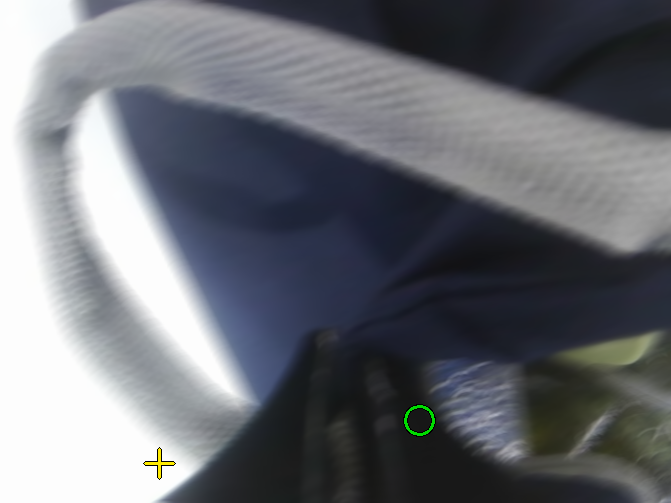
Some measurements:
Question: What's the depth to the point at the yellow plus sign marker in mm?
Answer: 221 mm.

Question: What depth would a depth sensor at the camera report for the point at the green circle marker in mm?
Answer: 81 mm.

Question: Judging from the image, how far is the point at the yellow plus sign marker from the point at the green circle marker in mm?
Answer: 179 mm.

